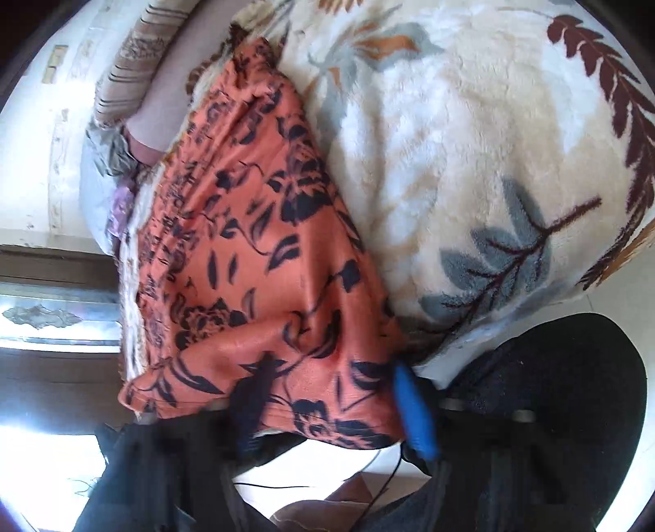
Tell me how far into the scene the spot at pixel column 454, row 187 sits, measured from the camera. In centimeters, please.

8.4

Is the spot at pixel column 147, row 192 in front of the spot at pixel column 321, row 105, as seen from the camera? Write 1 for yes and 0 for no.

0

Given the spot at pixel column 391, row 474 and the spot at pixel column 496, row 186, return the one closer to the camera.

spot at pixel column 496, row 186

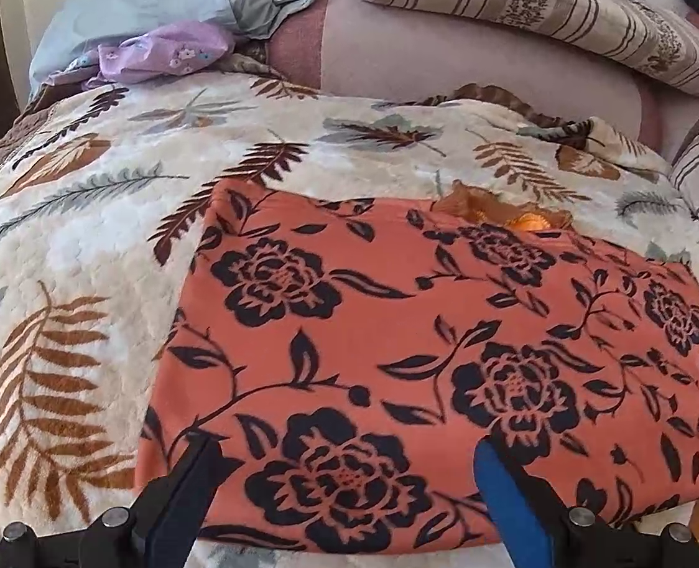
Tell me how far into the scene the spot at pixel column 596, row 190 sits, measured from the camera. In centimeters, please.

44.0

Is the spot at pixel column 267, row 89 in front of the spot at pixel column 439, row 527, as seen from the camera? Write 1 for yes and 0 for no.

0

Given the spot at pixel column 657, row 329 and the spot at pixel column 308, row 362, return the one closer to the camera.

spot at pixel column 308, row 362

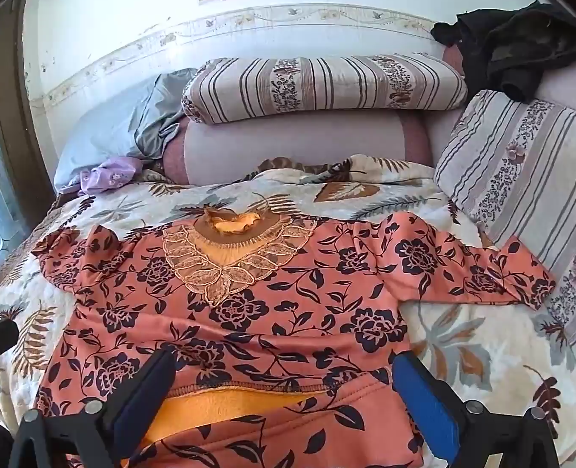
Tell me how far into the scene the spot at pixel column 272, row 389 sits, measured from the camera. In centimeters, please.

19.6

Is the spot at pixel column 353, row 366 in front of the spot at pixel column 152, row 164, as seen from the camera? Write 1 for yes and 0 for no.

1

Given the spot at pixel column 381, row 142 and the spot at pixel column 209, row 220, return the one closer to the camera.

spot at pixel column 209, row 220

